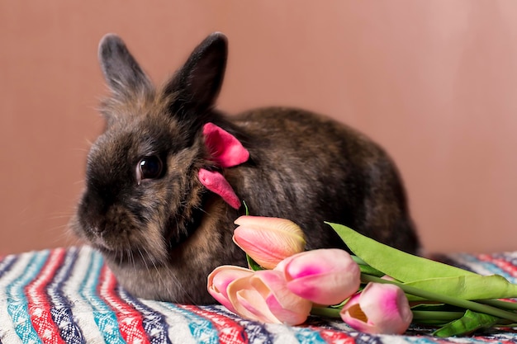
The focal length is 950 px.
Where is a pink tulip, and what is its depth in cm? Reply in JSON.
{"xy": [267, 299], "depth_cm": 55.5}
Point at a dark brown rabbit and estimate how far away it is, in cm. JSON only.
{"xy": [193, 216], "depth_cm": 70.1}
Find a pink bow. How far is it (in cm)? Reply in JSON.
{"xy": [225, 159], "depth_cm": 71.6}
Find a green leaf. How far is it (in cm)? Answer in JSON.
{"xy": [395, 258], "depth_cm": 57.2}
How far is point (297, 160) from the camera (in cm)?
76.3
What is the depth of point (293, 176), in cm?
74.9
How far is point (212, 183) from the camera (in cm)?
68.3
